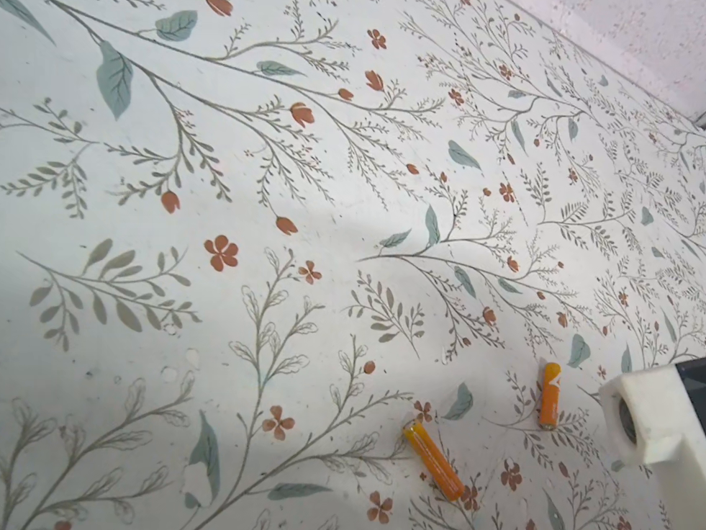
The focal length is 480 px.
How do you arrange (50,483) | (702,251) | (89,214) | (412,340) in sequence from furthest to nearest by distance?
(702,251)
(412,340)
(89,214)
(50,483)

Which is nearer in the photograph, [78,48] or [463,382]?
[78,48]

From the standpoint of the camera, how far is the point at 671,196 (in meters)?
0.55

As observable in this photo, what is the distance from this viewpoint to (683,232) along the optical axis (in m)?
0.53

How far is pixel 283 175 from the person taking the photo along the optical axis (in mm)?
273

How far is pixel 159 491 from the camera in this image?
180 millimetres

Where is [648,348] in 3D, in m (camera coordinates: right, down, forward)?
(0.255, 0.068, 0.398)

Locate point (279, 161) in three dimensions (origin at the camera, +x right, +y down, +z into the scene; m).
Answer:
(-0.040, -0.051, 0.275)

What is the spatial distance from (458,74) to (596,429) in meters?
0.28

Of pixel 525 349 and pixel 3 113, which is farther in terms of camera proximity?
pixel 525 349

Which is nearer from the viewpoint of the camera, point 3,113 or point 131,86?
point 3,113

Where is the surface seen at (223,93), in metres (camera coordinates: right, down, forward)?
(-0.069, -0.084, 0.275)

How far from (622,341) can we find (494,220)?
5.87 inches

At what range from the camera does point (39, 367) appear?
0.589 feet

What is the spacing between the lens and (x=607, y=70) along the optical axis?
1.921 feet

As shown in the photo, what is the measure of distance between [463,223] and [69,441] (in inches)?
10.09

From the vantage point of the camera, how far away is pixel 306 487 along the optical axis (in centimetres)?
20.7

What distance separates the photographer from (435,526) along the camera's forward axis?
0.755 ft

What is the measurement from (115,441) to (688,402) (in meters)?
0.21

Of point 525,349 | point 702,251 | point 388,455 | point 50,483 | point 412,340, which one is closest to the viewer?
point 50,483

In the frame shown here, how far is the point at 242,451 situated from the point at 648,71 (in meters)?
0.73

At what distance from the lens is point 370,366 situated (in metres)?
0.25

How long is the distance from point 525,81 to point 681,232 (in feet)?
0.81
